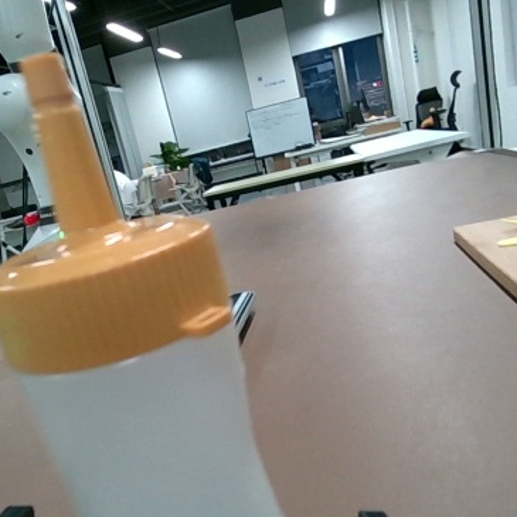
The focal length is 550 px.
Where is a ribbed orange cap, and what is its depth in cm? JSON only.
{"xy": [109, 293], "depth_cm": 9.7}
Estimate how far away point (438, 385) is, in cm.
35.2
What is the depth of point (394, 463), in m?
0.28
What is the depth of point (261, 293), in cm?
66.2
